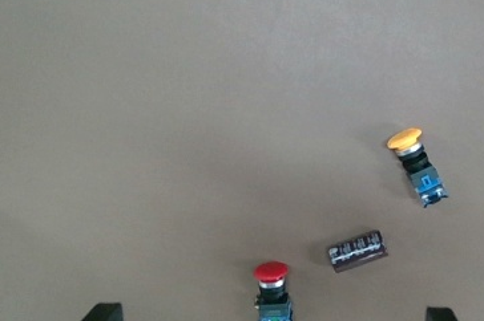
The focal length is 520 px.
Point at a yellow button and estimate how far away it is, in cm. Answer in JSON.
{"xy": [406, 138], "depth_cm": 53.3}
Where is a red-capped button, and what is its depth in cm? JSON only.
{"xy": [273, 271], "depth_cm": 56.9}
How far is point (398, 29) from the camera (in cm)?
56.0
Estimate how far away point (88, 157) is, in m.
0.590
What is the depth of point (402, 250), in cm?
58.3
